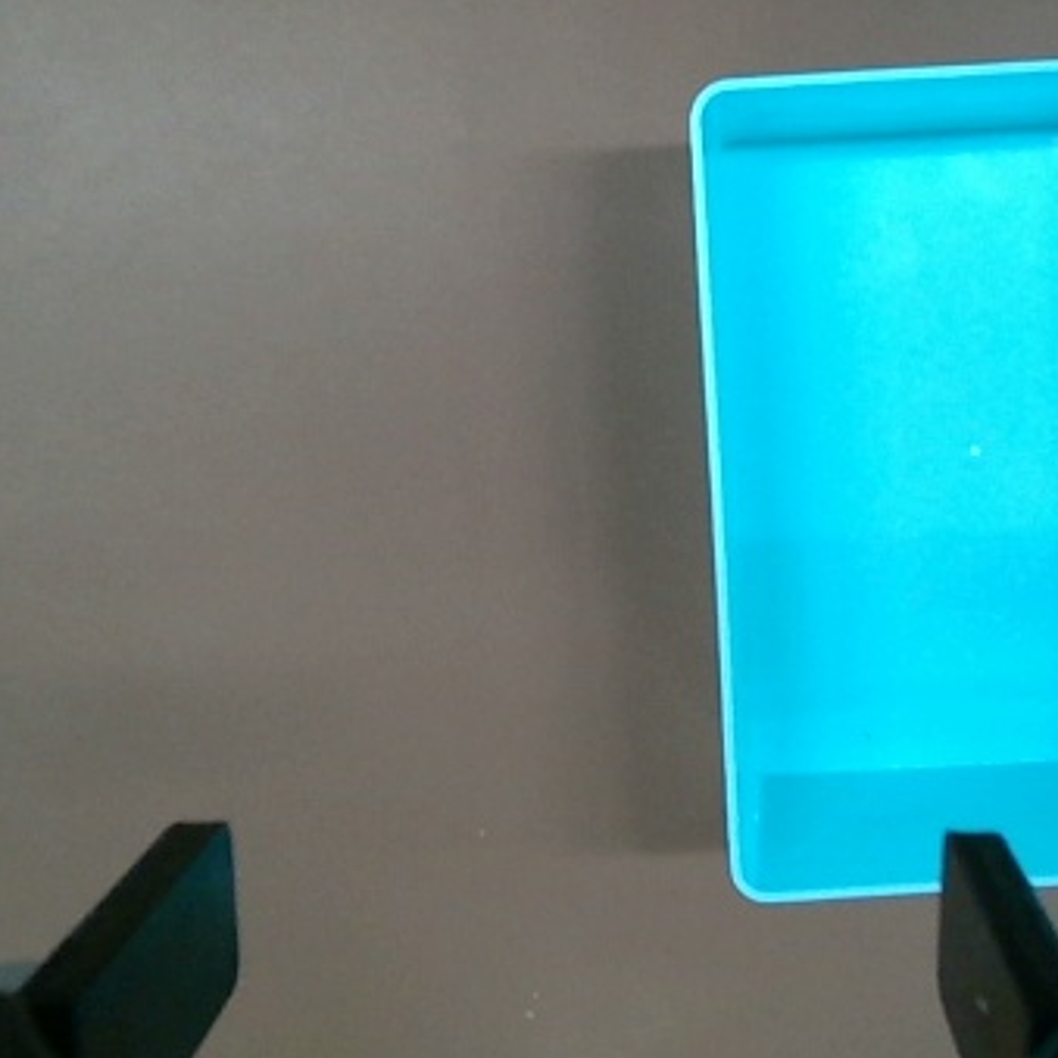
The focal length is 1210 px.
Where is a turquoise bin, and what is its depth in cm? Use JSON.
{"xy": [1022, 304], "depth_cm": 54.2}
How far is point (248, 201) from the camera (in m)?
0.547
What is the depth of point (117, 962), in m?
0.118
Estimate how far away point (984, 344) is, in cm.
54.5
